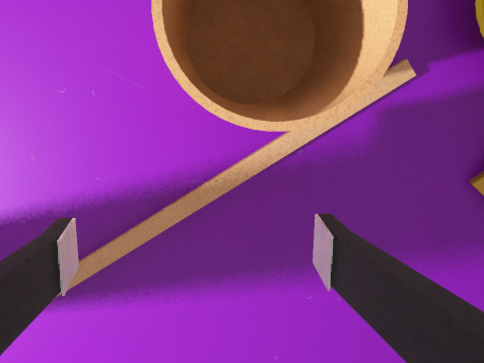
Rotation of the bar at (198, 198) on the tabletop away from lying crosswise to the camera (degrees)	32
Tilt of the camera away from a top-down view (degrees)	13
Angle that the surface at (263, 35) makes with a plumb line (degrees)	90
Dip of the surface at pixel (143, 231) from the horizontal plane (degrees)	1
